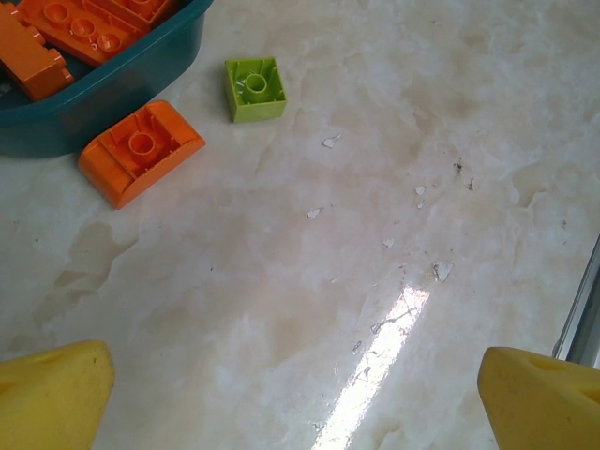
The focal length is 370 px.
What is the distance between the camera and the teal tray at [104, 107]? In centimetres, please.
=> roughly 17.8 cm
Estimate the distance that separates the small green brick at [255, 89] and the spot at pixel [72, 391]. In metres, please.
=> roughly 0.195 m
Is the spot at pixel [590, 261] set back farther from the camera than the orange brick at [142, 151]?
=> yes
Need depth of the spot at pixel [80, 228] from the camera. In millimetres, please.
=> roughly 198 mm
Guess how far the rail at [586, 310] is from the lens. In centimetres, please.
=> roughly 27.5 cm
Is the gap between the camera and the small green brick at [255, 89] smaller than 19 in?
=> yes
